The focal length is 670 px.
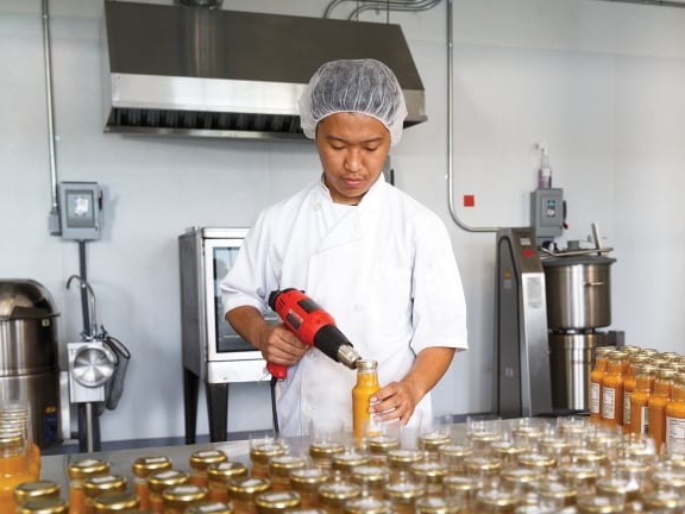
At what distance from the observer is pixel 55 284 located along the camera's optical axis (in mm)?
3295

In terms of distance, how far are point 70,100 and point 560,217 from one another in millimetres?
2799

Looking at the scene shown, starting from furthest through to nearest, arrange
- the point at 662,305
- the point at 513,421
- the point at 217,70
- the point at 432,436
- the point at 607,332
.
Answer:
the point at 662,305 > the point at 607,332 > the point at 217,70 > the point at 513,421 > the point at 432,436

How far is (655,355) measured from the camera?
57.2 inches

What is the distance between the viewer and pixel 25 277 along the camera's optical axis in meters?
3.27

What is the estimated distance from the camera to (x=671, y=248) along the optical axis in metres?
4.34

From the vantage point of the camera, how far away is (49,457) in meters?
1.24

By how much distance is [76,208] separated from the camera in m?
3.19

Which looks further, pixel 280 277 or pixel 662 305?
pixel 662 305

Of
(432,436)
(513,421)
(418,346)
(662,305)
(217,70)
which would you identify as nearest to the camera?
(432,436)

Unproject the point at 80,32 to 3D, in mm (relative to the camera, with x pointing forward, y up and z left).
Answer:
(3268, 1104, 1292)

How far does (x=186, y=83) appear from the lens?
285 centimetres

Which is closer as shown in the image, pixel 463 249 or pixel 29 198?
pixel 29 198

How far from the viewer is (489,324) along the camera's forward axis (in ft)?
13.0

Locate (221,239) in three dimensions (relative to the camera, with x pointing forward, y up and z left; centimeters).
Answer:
(294, 8, 53)

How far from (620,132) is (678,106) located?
0.46m

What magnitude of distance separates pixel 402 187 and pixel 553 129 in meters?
1.06

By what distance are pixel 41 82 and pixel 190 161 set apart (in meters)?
0.80

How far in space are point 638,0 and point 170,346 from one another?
11.5 ft

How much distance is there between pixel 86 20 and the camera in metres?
3.27

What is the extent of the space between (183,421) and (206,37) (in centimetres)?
195

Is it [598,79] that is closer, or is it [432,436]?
[432,436]

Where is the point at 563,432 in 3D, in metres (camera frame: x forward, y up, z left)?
(1.07, -0.28, -0.35)
